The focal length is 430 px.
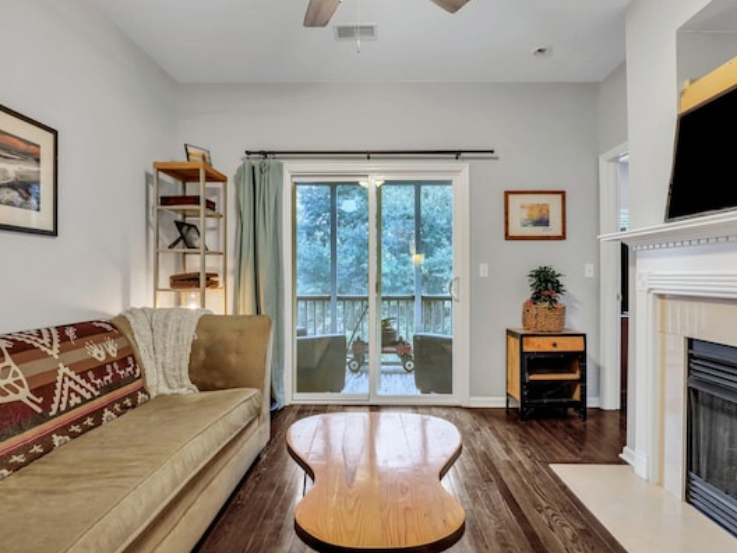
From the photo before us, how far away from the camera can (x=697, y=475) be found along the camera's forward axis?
2.11m

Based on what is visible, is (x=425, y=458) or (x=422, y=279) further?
(x=422, y=279)

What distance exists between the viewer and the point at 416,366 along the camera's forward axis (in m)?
3.81

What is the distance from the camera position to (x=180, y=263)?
3.72 meters

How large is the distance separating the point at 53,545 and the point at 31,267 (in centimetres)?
155

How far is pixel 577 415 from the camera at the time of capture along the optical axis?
3.46m

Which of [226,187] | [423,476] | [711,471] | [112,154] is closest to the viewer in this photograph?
[423,476]

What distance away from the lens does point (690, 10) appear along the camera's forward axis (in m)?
2.06

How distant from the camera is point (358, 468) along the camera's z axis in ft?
5.34

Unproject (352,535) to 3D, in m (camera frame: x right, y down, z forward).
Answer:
(-0.04, 0.71, 1.19)

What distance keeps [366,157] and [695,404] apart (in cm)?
280

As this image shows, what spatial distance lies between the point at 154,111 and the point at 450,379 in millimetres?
3287

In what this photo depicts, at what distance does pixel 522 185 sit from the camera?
3685 mm

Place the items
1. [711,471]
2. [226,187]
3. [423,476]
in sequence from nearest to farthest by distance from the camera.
[423,476]
[711,471]
[226,187]

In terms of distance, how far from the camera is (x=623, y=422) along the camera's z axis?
3291mm

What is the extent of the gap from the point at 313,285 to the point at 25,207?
214cm

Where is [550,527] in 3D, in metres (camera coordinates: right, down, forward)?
(0.82, 1.13, 1.95)

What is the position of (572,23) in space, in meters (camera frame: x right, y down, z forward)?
(1.34, -1.66, 2.79)

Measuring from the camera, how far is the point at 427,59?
129 inches

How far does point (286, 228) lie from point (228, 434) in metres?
2.04

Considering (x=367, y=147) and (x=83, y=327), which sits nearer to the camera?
(x=83, y=327)

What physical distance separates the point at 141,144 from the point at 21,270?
1.47m
